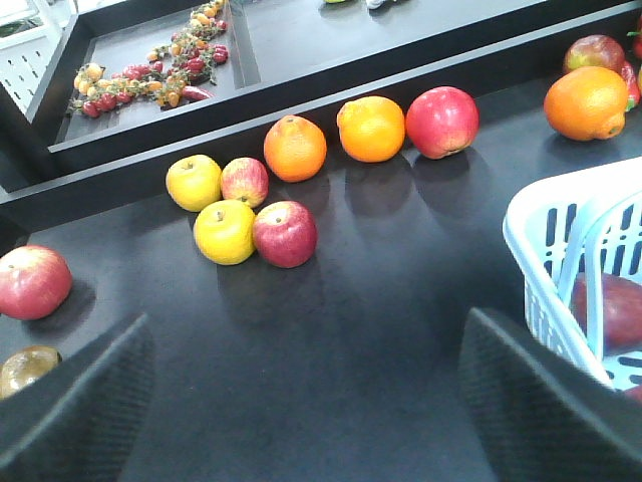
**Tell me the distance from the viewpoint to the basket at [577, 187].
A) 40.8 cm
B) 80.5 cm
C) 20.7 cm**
A)

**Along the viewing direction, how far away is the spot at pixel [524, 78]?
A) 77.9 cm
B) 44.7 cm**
A)

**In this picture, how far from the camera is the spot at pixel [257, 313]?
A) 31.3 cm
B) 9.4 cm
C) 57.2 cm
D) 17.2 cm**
C)

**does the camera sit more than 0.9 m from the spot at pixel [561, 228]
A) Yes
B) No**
B)

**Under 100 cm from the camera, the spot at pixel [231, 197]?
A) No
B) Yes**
B)

